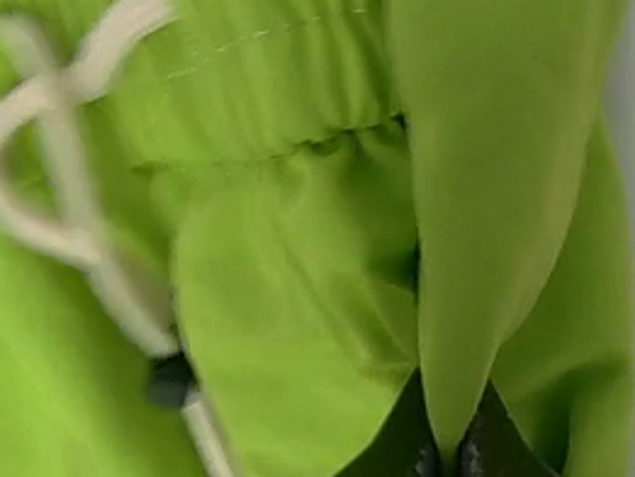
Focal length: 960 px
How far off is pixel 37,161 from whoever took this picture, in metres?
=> 0.243 m.
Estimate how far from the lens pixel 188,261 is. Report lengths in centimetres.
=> 22.2 cm.
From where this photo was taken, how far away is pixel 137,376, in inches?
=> 9.4 in.
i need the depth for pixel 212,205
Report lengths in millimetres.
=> 221 mm.
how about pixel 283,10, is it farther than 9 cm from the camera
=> Yes.
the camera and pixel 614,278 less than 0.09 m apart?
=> No.
